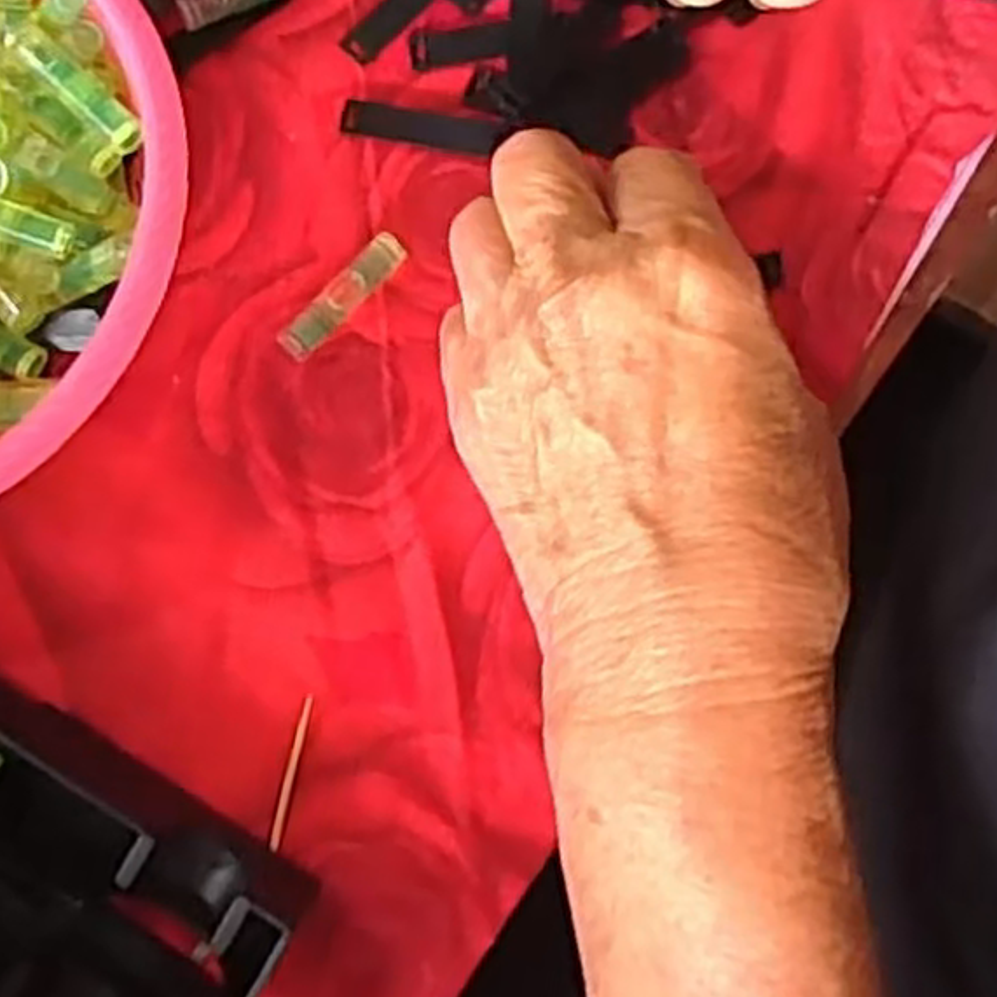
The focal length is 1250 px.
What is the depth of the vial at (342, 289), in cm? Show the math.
Endpoints: (285, 355), (401, 240)
Real size ≈ 4.3 cm
Size in the image = √((401 − 285)² + (355 − 240)²) = 163 px
Depth = focal length × real size ÷ size in the image = 1250 × 4.3 ÷ 163 = 33.0 cm
